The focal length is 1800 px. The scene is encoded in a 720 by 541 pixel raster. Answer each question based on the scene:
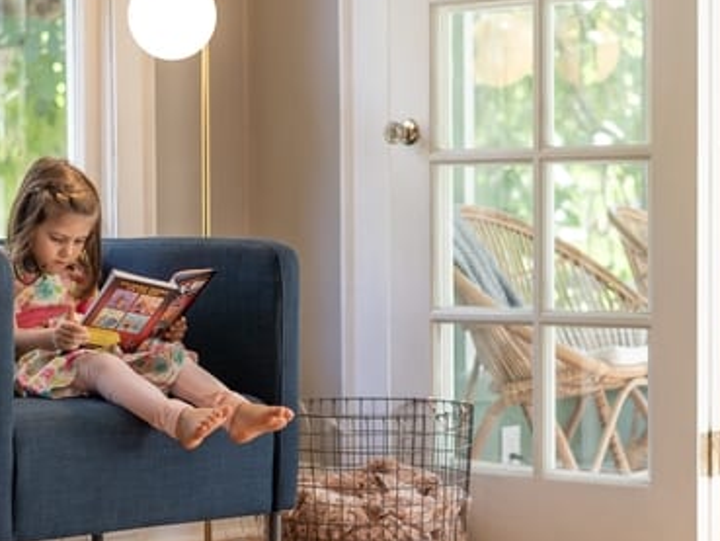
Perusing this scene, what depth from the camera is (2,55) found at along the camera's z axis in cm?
413

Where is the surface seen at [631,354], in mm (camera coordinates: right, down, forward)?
(574, 178, 3830)

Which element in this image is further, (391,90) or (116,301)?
(391,90)

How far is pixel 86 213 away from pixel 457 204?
947 millimetres

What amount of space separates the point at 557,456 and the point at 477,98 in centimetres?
82

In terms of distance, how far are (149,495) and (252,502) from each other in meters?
0.25

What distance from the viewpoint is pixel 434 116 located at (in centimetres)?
411

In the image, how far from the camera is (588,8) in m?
3.90

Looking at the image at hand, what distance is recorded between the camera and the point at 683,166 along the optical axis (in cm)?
377

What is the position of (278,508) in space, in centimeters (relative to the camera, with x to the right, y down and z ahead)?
(-16, 46, 351)

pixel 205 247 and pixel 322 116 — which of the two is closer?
pixel 205 247

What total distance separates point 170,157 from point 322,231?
1.36 ft

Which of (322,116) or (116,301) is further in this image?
(322,116)

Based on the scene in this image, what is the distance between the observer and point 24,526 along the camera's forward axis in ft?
10.3

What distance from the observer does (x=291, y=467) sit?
353 centimetres

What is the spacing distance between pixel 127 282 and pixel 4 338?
380mm

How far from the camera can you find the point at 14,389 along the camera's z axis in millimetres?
3344

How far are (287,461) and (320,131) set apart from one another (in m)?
1.16

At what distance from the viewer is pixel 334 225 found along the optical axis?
4402 mm

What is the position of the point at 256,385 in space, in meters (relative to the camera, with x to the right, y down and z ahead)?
(-0.20, 0.23, 3.56)

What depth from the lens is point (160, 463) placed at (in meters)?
3.32
